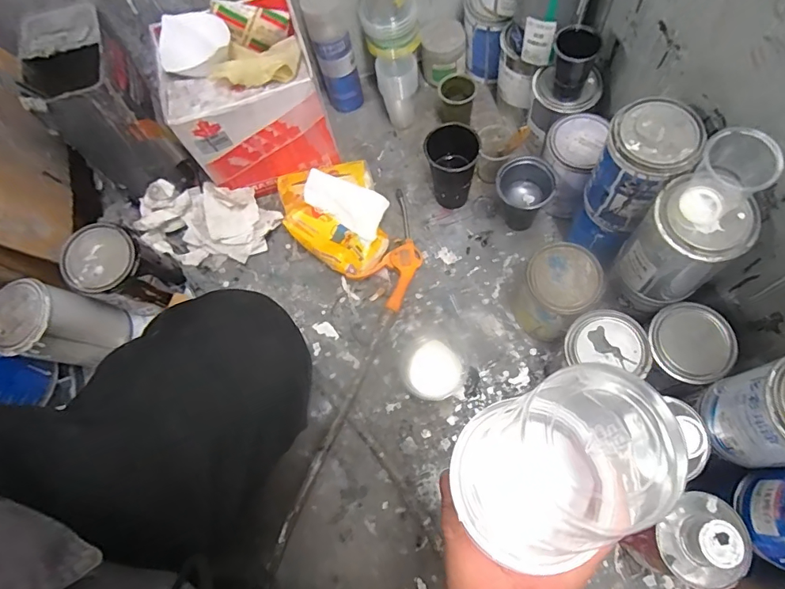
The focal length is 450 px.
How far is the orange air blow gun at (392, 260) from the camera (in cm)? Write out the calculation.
Endpoints: (400, 190), (351, 278)
Actual span ≈ 17.2 cm
Span in the image = √((400 − 351)² + (278 − 190)²) = 101 px
Depth = focal length × actual span / span in the image = 450 × 17.2 / 101 = 76.6 cm
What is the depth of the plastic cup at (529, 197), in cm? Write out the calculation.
Endpoints: (524, 156), (524, 230)
Actual span ≈ 12.2 cm
Span in the image = 230 − 156 = 74 px
Depth = focal length × actual span / span in the image = 450 × 12.2 / 74 = 74.2 cm
